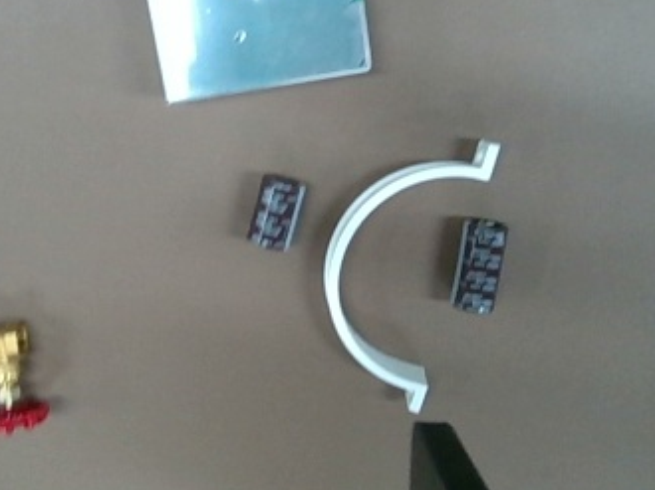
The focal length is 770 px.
[request] Tell me whether the jaws would still fall short of the white curved bracket once pushed 0.2 m along their axis. Return a boolean.
[reply] True
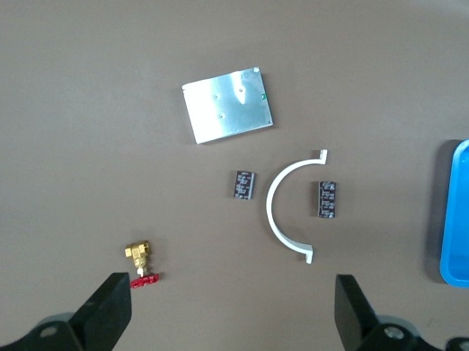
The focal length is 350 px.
[request] Tell me whether the jaws would still fall short of the shiny square metal plate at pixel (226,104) once pushed 0.3 m along their axis. Return a boolean.
[reply] True
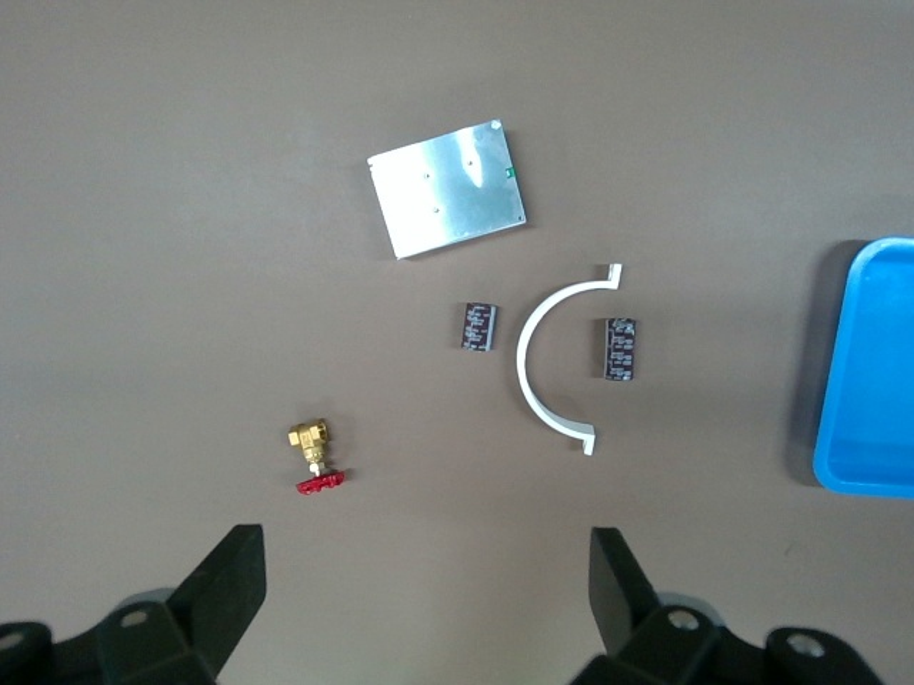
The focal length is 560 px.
[request] Tell me whether the jaws would still fall short of the shiny square metal plate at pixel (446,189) once pushed 0.2 m along their axis. Return a boolean.
[reply] True
